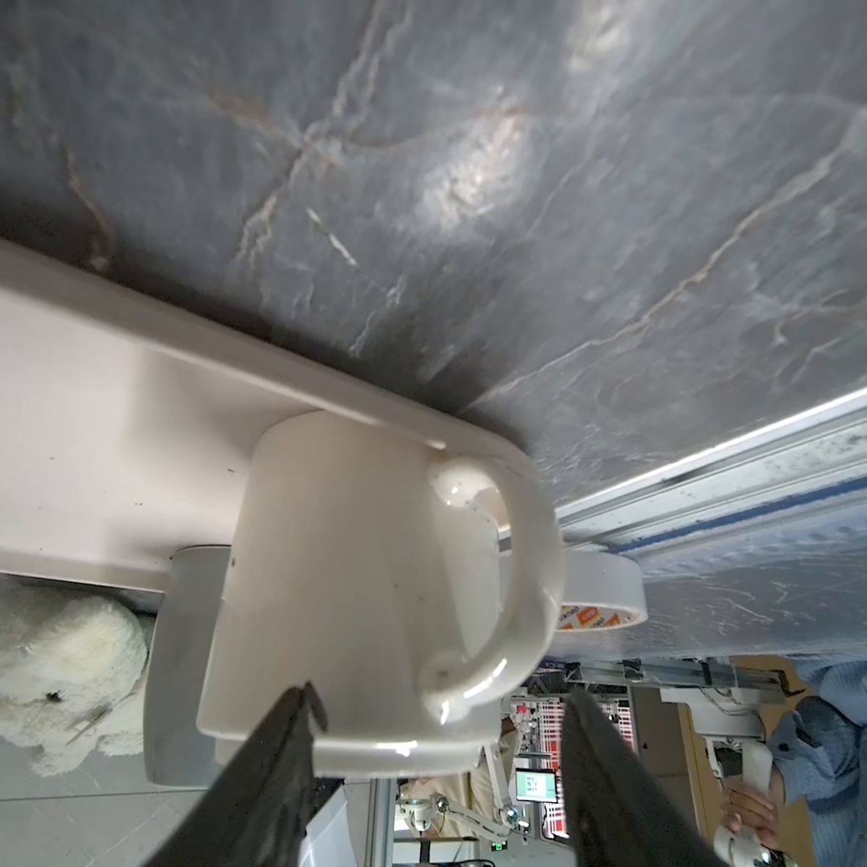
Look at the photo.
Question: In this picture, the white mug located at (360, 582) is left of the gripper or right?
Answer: left

